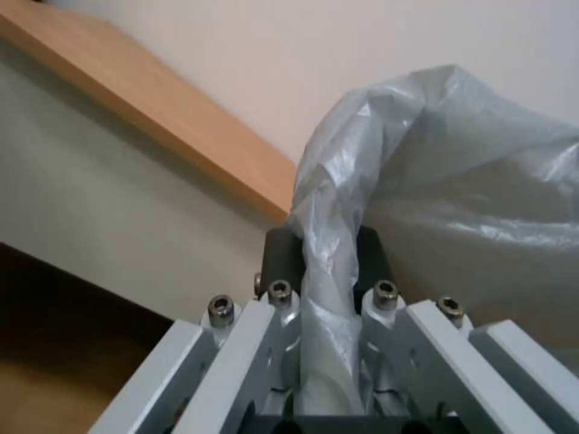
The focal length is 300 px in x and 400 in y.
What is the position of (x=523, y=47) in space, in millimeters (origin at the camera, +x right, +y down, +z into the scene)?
(561, -302, 701)

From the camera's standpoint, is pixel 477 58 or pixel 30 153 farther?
pixel 477 58

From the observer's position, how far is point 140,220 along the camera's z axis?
29.9 cm

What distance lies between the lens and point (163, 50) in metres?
0.55

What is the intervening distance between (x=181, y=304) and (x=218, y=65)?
0.38 metres

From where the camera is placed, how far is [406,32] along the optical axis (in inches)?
24.99

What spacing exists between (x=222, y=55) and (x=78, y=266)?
39.3cm

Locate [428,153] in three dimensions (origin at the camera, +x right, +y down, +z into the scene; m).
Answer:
(0.055, -0.018, 0.117)

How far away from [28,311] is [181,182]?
398 mm

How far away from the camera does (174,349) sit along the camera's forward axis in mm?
78

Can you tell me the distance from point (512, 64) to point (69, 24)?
0.88 meters

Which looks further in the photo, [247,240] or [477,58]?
[477,58]

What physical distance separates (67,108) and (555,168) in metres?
0.34

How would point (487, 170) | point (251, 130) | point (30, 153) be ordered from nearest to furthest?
1. point (487, 170)
2. point (30, 153)
3. point (251, 130)

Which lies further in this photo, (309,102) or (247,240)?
(309,102)

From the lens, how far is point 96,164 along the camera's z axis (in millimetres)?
274

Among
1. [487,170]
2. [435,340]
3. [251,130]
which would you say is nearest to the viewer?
[435,340]

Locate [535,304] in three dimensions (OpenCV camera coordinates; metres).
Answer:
(0.115, 0.032, 0.136)

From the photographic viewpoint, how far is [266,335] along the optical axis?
0.261 feet

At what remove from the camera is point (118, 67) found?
12.67 inches

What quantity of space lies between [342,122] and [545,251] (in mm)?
98

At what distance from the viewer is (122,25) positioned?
0.52 m

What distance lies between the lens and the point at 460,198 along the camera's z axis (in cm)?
12.7
